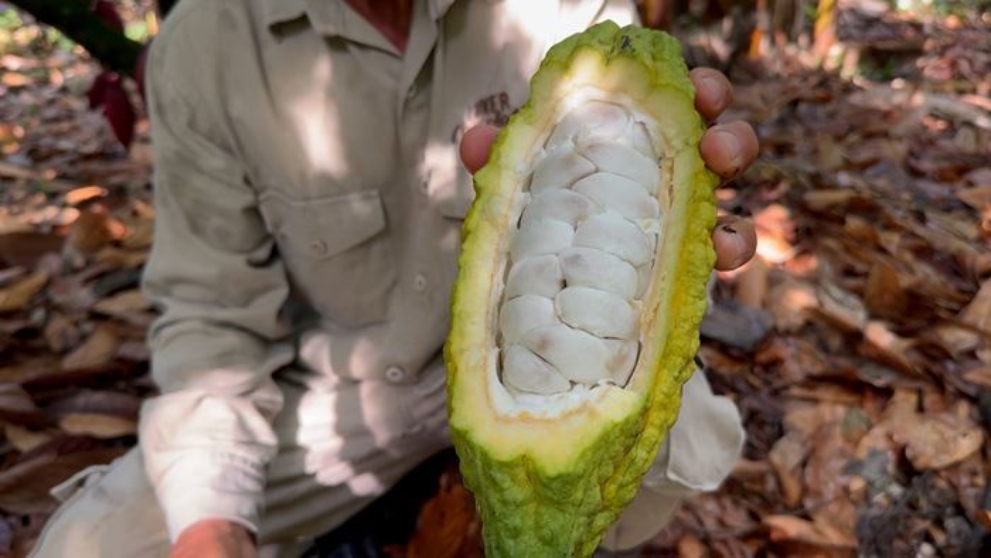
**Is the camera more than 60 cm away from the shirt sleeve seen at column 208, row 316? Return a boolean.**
true

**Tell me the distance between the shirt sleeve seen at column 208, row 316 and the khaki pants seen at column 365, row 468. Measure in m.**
I'd say 0.238 m.

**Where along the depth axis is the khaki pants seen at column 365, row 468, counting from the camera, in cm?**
Its depth is about 141.1 cm.

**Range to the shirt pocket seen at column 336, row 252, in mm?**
1333 mm, roughly.

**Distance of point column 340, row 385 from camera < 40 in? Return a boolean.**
false

